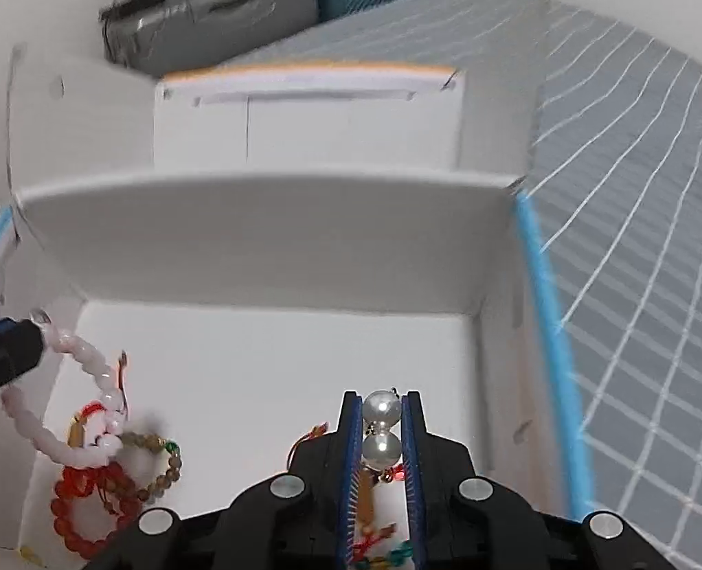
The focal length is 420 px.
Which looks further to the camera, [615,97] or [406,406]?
[615,97]

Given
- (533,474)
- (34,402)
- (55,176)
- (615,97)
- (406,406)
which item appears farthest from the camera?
(615,97)

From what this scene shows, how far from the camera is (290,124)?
422 millimetres

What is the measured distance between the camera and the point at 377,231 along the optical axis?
23.8cm

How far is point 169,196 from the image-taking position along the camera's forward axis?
22.7 cm

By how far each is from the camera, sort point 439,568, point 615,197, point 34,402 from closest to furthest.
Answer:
1. point 439,568
2. point 34,402
3. point 615,197

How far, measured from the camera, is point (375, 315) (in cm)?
29.8

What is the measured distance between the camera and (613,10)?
0.763 m

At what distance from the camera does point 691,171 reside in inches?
18.02

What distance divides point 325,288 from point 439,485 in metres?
0.212

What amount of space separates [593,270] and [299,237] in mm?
255

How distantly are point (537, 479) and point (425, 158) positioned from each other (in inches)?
13.51

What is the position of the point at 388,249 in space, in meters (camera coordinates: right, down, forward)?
(0.022, -0.021, 0.249)

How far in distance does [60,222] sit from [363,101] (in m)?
0.308

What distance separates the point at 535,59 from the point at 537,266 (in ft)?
0.384

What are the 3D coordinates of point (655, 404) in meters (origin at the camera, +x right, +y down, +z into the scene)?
(0.219, 0.086, 0.239)

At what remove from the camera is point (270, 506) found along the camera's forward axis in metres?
0.069

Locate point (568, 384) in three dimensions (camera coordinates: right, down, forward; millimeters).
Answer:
(80, 37, 139)

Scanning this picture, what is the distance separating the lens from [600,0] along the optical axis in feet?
2.528

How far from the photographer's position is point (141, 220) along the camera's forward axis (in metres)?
0.242

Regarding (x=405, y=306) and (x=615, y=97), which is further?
(x=615, y=97)

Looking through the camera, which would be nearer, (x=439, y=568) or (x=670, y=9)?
(x=439, y=568)

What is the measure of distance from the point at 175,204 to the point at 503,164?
0.199 m
